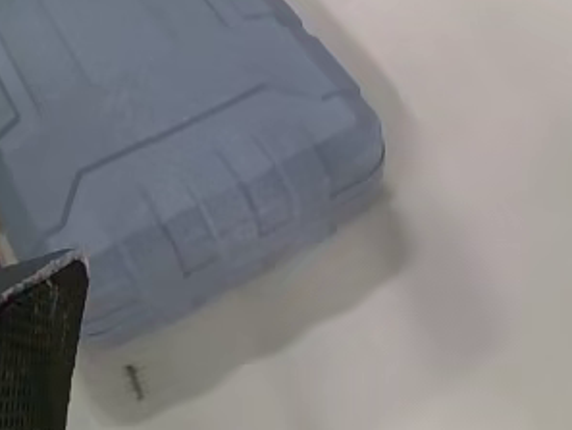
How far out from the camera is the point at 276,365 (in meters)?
0.230

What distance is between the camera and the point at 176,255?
213mm

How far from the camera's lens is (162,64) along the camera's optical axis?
0.790ft

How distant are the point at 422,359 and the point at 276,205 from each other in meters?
0.065

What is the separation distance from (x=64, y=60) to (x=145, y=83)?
3.0 cm

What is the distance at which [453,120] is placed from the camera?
0.874 ft

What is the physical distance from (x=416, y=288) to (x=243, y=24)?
0.337 ft

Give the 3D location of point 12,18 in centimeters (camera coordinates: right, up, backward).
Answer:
(-9.4, 6.7, -25.5)

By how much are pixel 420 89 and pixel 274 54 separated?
2.46 inches

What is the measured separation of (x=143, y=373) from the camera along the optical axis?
0.231 metres

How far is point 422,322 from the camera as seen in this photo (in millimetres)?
234

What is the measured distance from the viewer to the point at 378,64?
0.921ft

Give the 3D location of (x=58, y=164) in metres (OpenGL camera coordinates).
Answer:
(-0.067, 0.015, -0.221)

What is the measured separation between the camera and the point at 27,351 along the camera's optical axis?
78 millimetres

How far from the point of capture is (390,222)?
0.814 ft

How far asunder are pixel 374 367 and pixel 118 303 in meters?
0.079

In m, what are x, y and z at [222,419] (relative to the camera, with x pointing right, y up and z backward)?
(-0.019, -0.061, -0.223)
